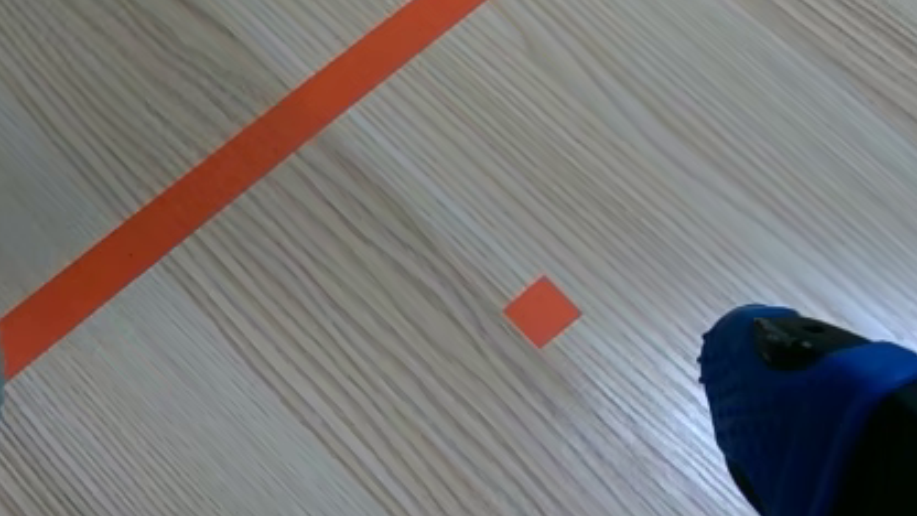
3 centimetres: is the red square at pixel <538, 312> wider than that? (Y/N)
N.
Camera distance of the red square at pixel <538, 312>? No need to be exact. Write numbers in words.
Thirty centimetres.
